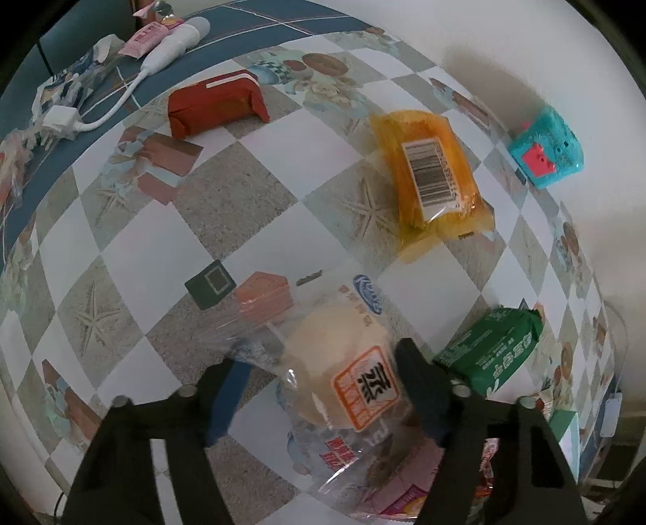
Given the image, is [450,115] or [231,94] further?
[450,115]

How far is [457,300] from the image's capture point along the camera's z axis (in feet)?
0.502

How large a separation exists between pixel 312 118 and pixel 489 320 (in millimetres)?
196

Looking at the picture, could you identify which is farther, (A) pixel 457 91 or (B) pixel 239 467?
(A) pixel 457 91

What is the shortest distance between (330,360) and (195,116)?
16.6cm

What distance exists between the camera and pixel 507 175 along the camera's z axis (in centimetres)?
20.1

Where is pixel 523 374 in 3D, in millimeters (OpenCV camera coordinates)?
(179, 86, 154)

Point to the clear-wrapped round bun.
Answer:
[343, 371]

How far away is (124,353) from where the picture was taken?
0.106 m

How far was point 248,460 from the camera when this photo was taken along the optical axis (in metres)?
0.108

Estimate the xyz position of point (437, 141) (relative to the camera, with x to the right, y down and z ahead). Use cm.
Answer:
(6.9, -8.1, 12.0)

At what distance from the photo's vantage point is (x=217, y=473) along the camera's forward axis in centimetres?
10.2

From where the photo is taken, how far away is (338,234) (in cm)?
14.5

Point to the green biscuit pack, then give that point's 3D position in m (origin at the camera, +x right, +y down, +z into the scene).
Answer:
(492, 347), at (0.096, 0.039, 0.111)

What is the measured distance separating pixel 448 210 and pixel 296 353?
0.106 metres

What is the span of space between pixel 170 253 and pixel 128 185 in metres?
0.069

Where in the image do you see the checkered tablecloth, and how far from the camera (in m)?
(133,225), 0.122 m

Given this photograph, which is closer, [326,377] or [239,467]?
[326,377]

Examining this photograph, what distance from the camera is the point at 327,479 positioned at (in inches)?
4.47

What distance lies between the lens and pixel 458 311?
15.1cm
